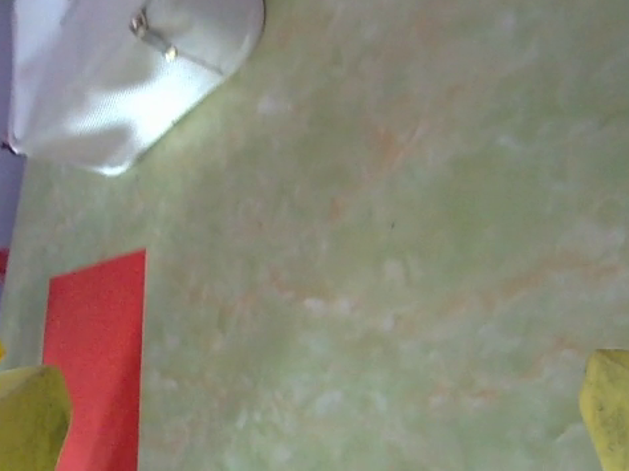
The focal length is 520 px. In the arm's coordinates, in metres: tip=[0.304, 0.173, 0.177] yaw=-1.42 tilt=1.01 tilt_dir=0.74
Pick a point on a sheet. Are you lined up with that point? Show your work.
Sheet: pixel (97, 372)
Going straight down, the gripper lands at: (595, 367)
Gap right in the image ≈ -0.411 m
Gap up in the image ≈ 0.003 m
Image right, in the arm's axes = (cos(yaw), sin(yaw)) = (cos(-1.42), sin(-1.42)) = (0.150, -0.989)
Image up, in the arm's axes = (-sin(yaw), cos(yaw)) = (0.989, 0.150)
Move = gap right * image right + gap up * image up = -0.411 * (0.150, -0.989) + 0.003 * (0.989, 0.150) = (-0.059, 0.407) m
Goal = tip + move = (0.304, 0.173) + (-0.059, 0.407) = (0.245, 0.580) m
Length of the move = sqrt((-0.059)^2 + 0.407^2) = 0.411 m
Lined up (within 0.02 m)? 0.411 >= 0.02, so no
